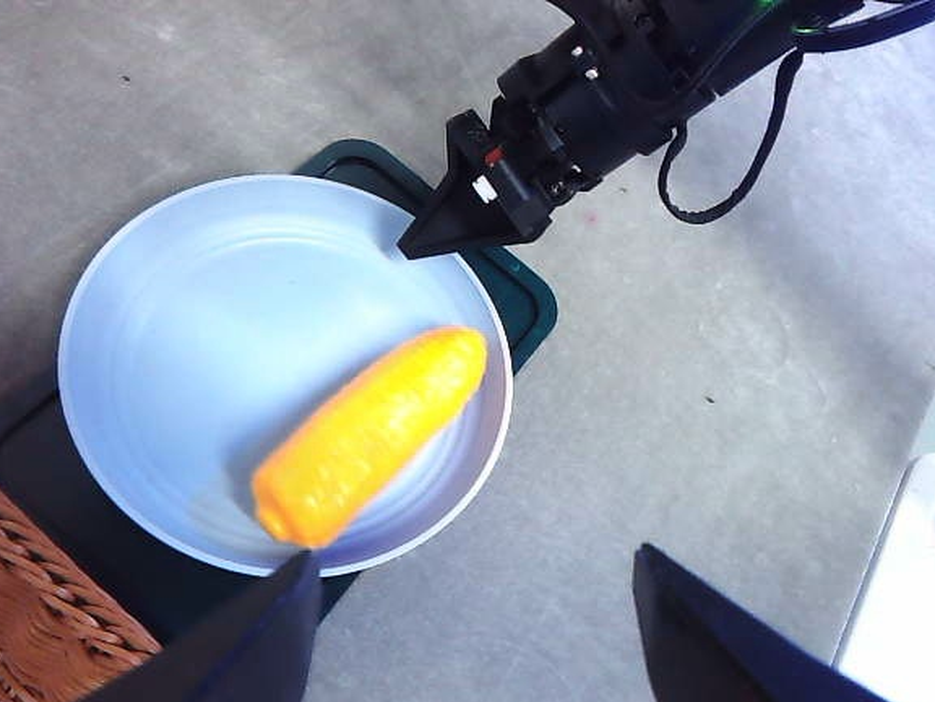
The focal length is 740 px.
Would the part of the basket at <39, 637> survive a crop that discards the left half of the image?
=> no
A person stands in front of the camera, facing it. Which of their hands, right or left, is farther from the basket at <39, 637>?
=> left
